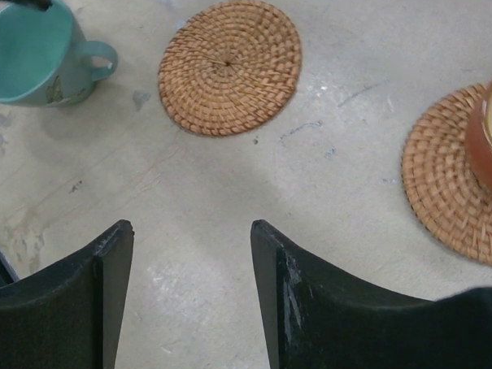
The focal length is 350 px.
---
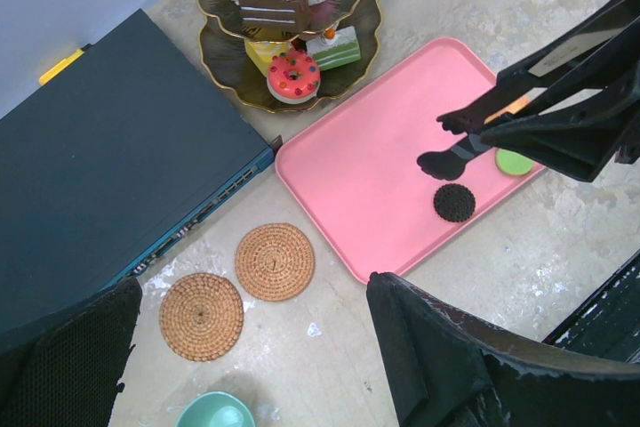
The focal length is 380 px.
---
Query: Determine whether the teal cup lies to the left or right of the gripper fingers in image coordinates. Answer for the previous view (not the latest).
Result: Left
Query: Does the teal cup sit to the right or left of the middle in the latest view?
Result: Left
